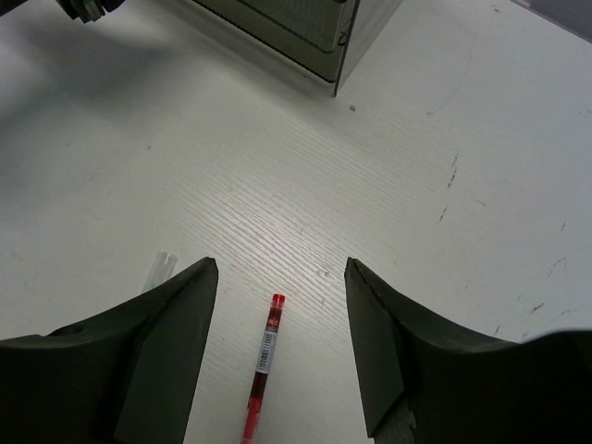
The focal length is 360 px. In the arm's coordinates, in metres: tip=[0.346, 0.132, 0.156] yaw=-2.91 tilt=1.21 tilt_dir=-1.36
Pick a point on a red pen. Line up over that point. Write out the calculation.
Red pen: at (264, 365)
Going straight down, the gripper lands at: (278, 305)
Offset right in the image ≈ -0.010 m
Offset up in the image ≈ -0.045 m
Image right, in the arm's axes = (cos(yaw), sin(yaw)) = (cos(-2.91), sin(-2.91)) = (-0.973, -0.230)
Image up, in the arm's axes = (-sin(yaw), cos(yaw)) = (0.230, -0.973)
Move = offset right * image right + offset up * image up = -0.010 * (-0.973, -0.230) + (-0.045) * (0.230, -0.973) = (-0.001, 0.046) m
New position = tip + move = (0.346, 0.132) + (-0.001, 0.046) = (0.345, 0.178) m
Length of the move = sqrt((-0.001)^2 + 0.046^2) = 0.046 m
Already lined up (within 0.02 m)? 0.046 >= 0.02, so no
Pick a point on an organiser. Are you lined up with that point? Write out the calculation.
Organiser: at (305, 23)
Going straight down, the gripper lands at: (278, 305)
Offset right in the image ≈ 0.015 m
Offset up in the image ≈ 0.196 m
Image right, in the arm's axes = (cos(yaw), sin(yaw)) = (cos(-2.91), sin(-2.91)) = (-0.973, -0.230)
Image up, in the arm's axes = (-sin(yaw), cos(yaw)) = (0.230, -0.973)
Move = offset right * image right + offset up * image up = 0.015 * (-0.973, -0.230) + 0.196 * (0.230, -0.973) = (0.030, -0.194) m
New position = tip + move = (0.346, 0.132) + (0.030, -0.194) = (0.376, -0.062) m
Length of the move = sqrt(0.030^2 + (-0.194)^2) = 0.196 m
Lined up (within 0.02 m)? 0.196 >= 0.02, so no
